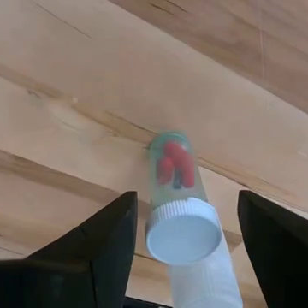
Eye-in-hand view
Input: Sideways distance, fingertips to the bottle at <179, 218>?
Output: left: 0.6 cm
